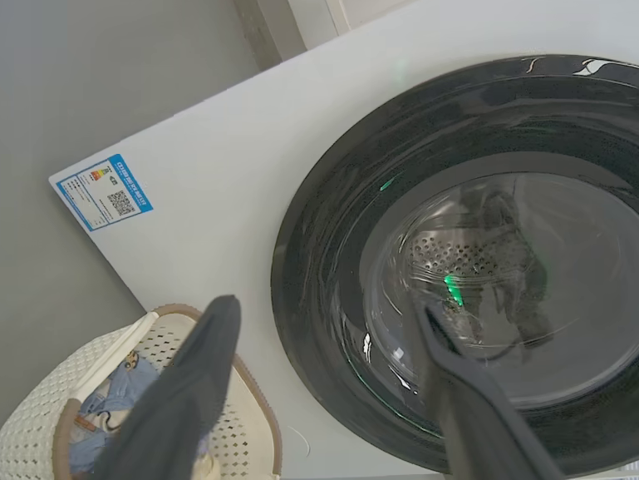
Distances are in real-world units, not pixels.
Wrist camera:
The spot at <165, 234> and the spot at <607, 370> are 49 centimeters apart.
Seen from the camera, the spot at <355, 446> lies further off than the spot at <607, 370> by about 15 centimeters.
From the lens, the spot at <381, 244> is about 38 centimeters away.
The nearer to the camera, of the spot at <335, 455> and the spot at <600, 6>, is the spot at <600, 6>.
